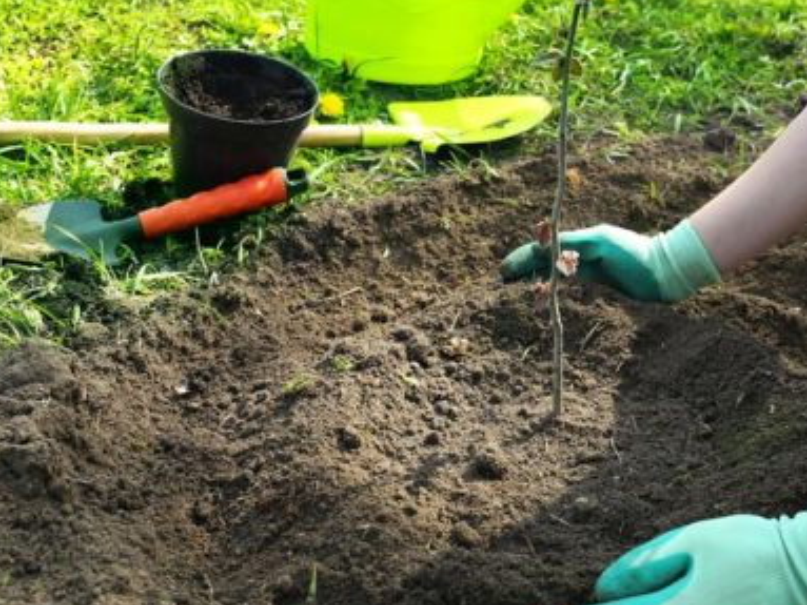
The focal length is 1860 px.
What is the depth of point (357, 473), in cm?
129.2
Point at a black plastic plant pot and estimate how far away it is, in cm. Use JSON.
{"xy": [232, 114], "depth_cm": 161.5}
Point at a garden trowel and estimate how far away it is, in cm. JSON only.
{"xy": [91, 222], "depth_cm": 151.0}
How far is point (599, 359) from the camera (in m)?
1.442
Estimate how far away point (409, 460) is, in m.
1.321
